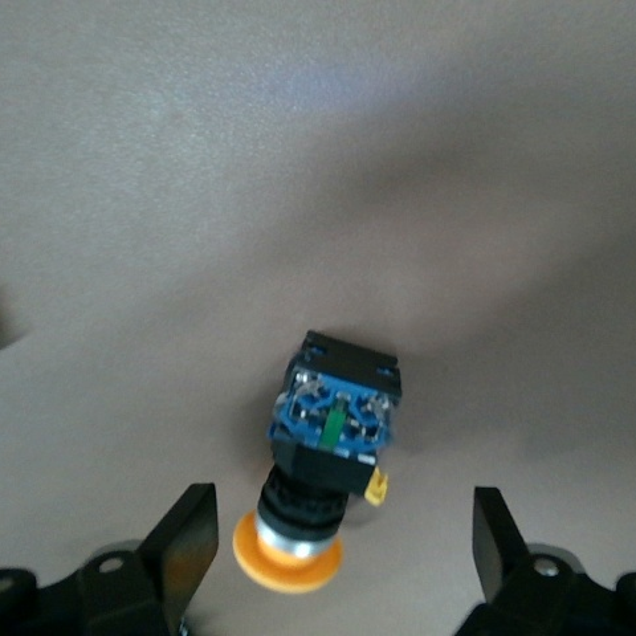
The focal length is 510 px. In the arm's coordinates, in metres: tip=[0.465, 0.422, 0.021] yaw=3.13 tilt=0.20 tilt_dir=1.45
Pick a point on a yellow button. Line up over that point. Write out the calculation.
Yellow button: pixel (329, 452)
Spot straight below the gripper: (349, 506)
Gap right in the image ≈ -0.005 m
Gap up in the image ≈ 0.024 m
Image right, in the arm's axes = (cos(yaw), sin(yaw)) = (cos(3.13), sin(3.13)) = (-1.000, 0.012)
Image up, in the arm's axes = (-sin(yaw), cos(yaw)) = (-0.012, -1.000)
Move = gap right * image right + gap up * image up = -0.005 * (-1.000, 0.012) + 0.024 * (-0.012, -1.000) = (0.005, -0.024) m
New position = tip + move = (0.465, 0.422) + (0.005, -0.024) = (0.470, 0.398) m
Distance to move = sqrt(0.005^2 + (-0.024)^2) = 0.025 m
Lined up already (within 0.02 m)? 0.025 >= 0.02, so no
